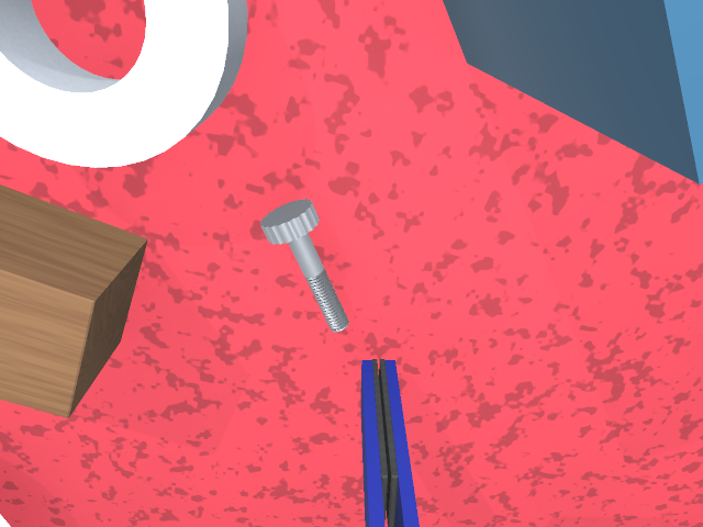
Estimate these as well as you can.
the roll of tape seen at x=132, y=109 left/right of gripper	Left
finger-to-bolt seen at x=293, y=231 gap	6 centimeters
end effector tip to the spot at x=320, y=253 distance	4 centimeters
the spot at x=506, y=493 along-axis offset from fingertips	1 centimeter
